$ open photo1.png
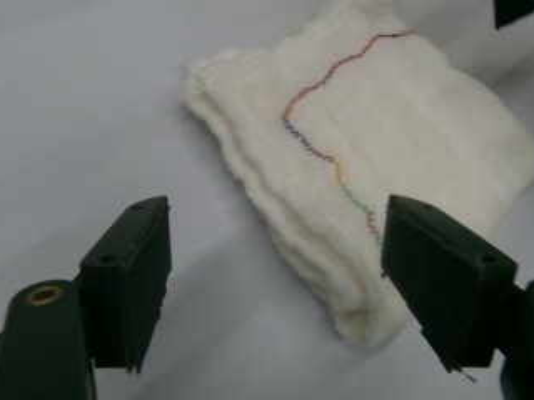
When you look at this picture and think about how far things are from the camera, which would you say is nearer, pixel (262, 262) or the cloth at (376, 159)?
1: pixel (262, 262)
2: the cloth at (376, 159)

1

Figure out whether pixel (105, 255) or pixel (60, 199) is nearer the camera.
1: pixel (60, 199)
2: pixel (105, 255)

2

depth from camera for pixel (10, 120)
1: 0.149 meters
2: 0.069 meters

1

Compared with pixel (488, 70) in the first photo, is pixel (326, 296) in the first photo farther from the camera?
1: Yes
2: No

2

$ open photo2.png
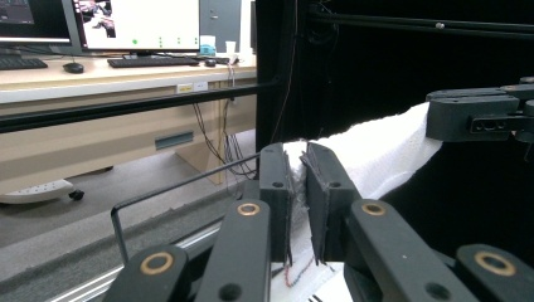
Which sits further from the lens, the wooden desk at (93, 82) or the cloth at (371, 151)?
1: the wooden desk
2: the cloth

1

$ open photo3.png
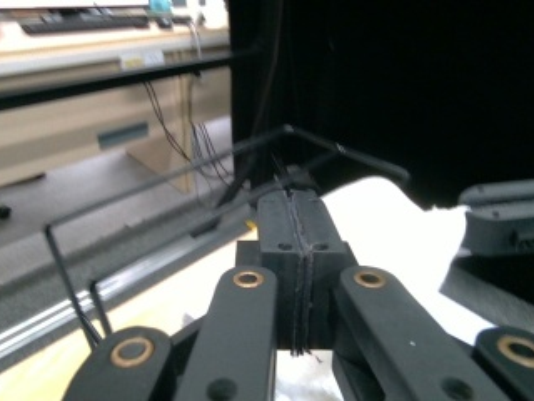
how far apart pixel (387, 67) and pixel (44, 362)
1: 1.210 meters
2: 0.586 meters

1

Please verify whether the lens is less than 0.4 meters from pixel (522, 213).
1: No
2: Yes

2

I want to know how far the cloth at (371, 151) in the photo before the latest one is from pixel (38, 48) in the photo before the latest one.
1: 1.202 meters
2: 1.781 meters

2

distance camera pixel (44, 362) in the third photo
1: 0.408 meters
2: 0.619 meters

1

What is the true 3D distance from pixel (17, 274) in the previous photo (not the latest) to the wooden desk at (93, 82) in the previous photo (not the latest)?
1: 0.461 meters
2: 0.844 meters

2

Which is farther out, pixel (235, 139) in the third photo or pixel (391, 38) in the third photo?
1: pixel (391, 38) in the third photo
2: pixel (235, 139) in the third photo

2

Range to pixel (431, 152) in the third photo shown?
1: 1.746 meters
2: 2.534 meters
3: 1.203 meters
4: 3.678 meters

3

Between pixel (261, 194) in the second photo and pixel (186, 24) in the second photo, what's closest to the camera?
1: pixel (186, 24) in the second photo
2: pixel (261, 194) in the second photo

2

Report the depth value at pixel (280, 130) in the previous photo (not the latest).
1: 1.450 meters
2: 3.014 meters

1

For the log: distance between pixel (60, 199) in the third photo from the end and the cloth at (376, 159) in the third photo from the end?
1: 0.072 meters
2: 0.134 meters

2

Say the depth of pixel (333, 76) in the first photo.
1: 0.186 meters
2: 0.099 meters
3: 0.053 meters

1

